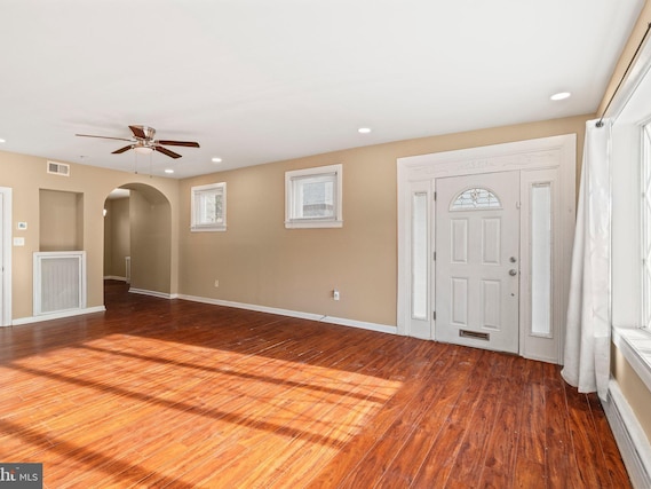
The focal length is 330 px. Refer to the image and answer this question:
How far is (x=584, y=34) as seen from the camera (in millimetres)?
2147

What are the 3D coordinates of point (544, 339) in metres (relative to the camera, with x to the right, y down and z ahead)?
(2.41, 1.05, 3.60)

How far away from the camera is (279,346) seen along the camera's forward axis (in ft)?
13.4

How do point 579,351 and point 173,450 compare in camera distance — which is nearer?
point 173,450

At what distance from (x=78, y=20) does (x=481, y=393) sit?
157 inches

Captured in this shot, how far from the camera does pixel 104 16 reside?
2035mm

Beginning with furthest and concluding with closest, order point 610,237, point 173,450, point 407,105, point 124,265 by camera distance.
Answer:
point 124,265, point 407,105, point 610,237, point 173,450

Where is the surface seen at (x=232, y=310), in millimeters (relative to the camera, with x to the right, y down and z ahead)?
(-1727, 1238, 6159)

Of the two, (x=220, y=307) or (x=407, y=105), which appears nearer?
(x=407, y=105)

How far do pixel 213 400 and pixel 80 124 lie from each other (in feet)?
11.6

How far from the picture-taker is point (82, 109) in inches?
136

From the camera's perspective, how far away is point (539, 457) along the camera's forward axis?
1966 mm

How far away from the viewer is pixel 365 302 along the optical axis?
4852 mm

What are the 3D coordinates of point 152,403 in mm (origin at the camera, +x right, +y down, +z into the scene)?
(-1379, 1270, 2645)

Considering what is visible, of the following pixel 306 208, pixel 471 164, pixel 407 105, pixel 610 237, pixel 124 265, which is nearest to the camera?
pixel 610 237

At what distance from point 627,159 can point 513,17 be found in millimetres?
1534

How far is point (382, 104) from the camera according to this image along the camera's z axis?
3.33 metres

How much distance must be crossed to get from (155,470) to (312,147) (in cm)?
413

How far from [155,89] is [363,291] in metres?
3.51

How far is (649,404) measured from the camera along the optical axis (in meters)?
1.83

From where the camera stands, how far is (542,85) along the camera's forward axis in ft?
9.34

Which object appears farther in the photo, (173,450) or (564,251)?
(564,251)

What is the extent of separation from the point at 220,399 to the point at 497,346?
10.2ft
